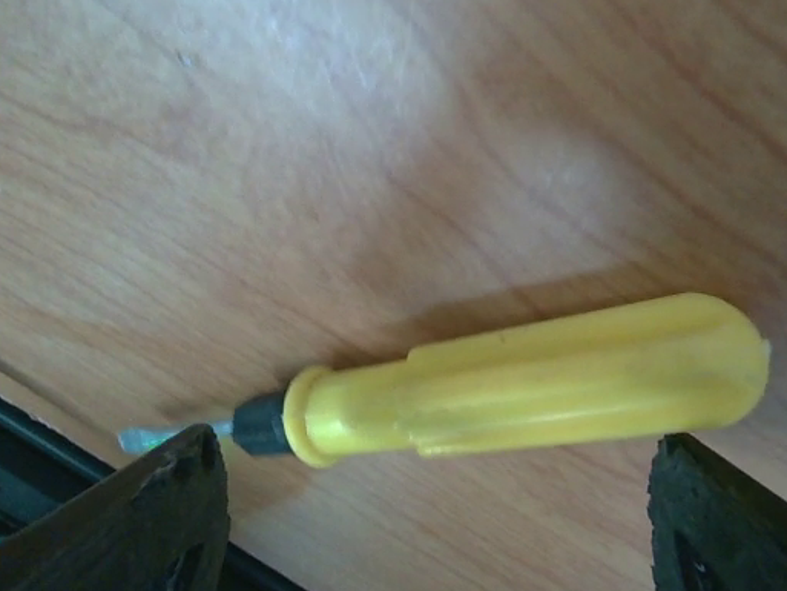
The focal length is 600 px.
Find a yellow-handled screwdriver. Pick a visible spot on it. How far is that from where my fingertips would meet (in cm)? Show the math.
Where the fingertips would meet: pixel (439, 450), depth ≈ 9.6 cm
Yellow-handled screwdriver: pixel (539, 379), depth ≈ 9.4 cm
Ahead = object depth − fingertip depth = 9.4 − 9.6 = -0.2 cm
Right of the fingertips ≈ 1.5 cm
Down from the fingertips ≈ -1.2 cm
Distance = √(ahead² + right² + down²) = √((-0.2)² + 1.5² + (-1.2)²) = 1.9 cm
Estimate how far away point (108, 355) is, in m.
0.154
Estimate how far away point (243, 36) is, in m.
0.091
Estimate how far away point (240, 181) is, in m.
0.107
